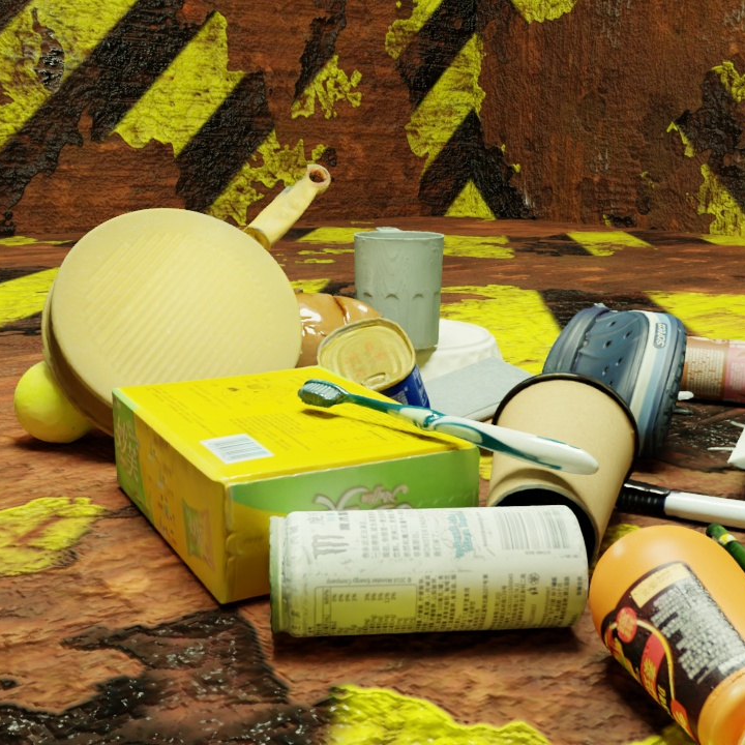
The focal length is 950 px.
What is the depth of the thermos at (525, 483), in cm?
55.2
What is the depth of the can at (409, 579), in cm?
45.1
